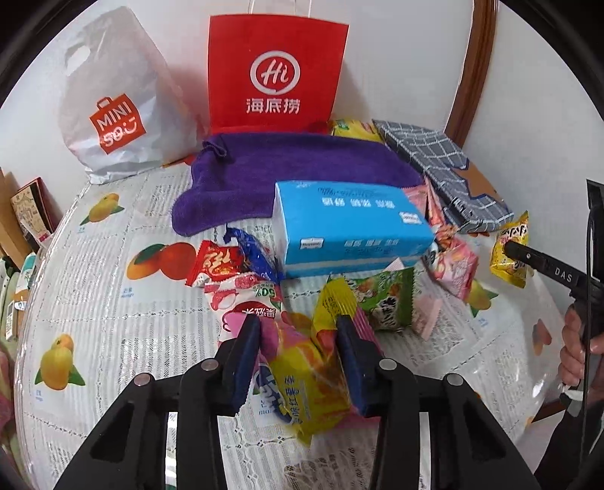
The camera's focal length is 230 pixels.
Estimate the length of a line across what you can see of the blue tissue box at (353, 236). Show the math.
Physical size ~ 9.3 cm
Endpoints: (348, 182), (357, 271)
Apparent size = sqrt((357 - 348)**2 + (271 - 182)**2) = 89 px
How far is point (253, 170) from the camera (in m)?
0.339
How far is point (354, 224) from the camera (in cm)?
19.5
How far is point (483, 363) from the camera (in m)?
0.173
